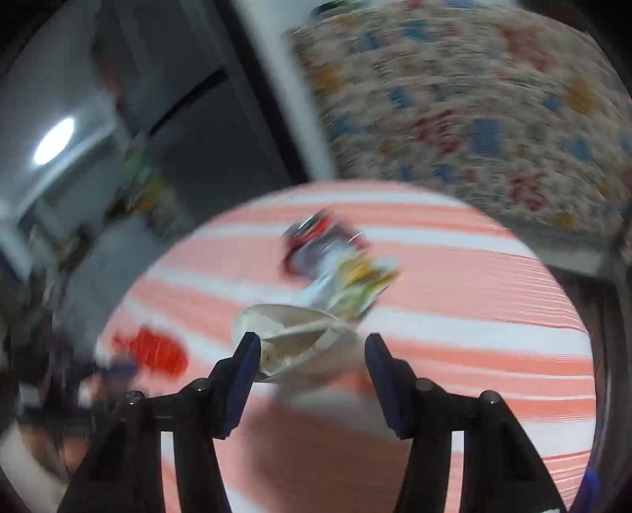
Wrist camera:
what is distance of pixel [501, 240] to the camera
Give it in cm. -> 20.8cm
Let me check the distance from pixel [501, 240] to pixel [228, 241]. Give it in cm. -> 38.2cm
Can you tell how far pixel [228, 241] is from the camera in cm? -> 37.4cm
Camera distance of pixel [250, 122] in cm? -> 62.4cm
I'm trying to figure out if pixel [362, 125] or pixel [477, 316] is closer to the camera. Which? -> Pixel [477, 316]
